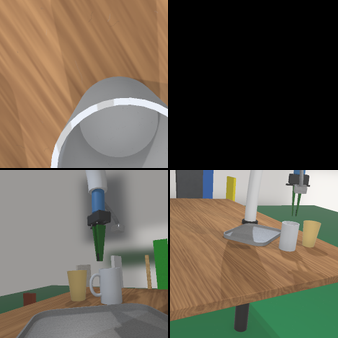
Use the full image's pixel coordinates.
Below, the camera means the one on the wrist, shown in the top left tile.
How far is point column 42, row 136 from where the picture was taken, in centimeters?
Somewhere near 24.4 cm.
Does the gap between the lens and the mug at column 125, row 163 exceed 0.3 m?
Nope
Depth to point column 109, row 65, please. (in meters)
That's 0.233 m.
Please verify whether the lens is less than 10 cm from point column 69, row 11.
Nope
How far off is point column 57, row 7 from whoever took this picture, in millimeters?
Roughly 232 mm.
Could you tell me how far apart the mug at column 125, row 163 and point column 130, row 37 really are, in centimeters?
The distance is about 9.8 cm.
